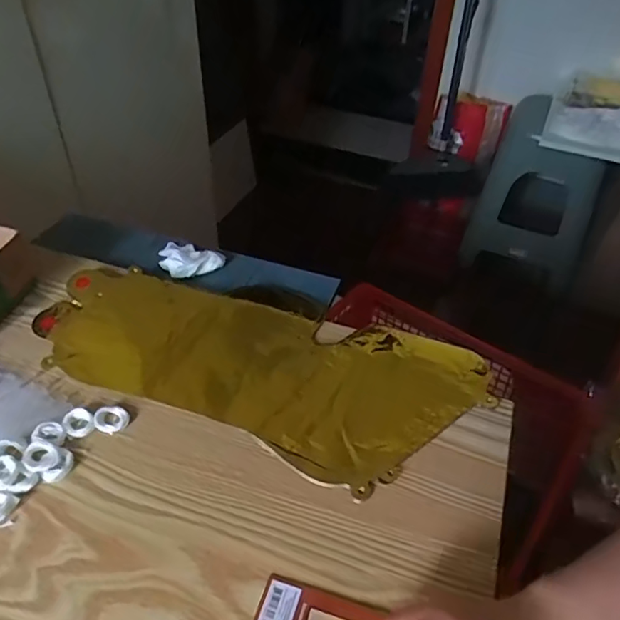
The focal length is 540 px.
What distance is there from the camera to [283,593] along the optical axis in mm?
386

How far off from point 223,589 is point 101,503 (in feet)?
0.400

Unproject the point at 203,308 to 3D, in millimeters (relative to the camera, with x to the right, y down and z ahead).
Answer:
(-114, -2, 582)

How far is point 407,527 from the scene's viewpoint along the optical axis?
424mm

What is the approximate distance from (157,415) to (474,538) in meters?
0.287

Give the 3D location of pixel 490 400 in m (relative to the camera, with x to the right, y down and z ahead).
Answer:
(0.171, 0.086, 0.517)

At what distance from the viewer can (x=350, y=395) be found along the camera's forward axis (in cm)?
51.1

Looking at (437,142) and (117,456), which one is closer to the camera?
(117,456)

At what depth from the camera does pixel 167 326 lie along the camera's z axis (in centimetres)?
56.7

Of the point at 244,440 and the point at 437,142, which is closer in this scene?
the point at 244,440

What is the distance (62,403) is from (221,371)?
0.146m

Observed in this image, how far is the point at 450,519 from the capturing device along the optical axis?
1.408ft

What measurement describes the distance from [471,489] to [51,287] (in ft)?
1.602

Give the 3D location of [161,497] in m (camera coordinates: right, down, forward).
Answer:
(-0.120, 0.151, 0.438)

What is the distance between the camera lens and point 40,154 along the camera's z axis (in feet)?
2.927

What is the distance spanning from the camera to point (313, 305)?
62.9cm

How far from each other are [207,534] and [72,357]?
0.240m

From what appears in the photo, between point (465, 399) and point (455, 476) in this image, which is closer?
point (455, 476)

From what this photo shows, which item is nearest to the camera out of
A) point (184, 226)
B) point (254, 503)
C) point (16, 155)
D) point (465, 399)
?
point (254, 503)

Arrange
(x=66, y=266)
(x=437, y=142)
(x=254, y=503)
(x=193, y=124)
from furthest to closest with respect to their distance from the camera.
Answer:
(x=437, y=142)
(x=193, y=124)
(x=66, y=266)
(x=254, y=503)

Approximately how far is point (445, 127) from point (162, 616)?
2051mm

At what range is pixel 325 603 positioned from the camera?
382mm

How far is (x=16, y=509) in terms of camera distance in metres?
0.423
